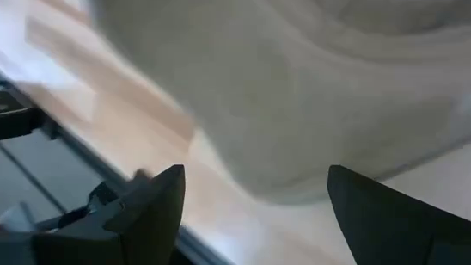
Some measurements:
### State the distance between the gripper fingertips and the hat at pixel (299, 72).
A: 25 millimetres
B: 65 millimetres
C: 16 millimetres
D: 41 millimetres
B

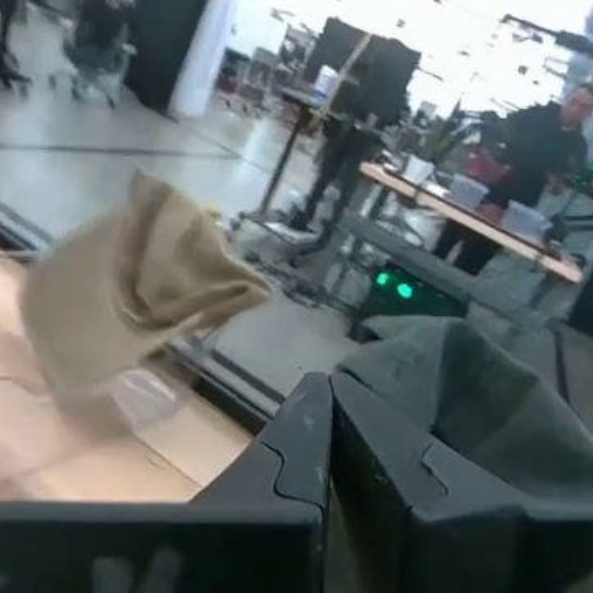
### State the distance between the gripper fingertips and the binned tan hats at pixel (127, 289).
A: 404 millimetres
B: 760 millimetres
A

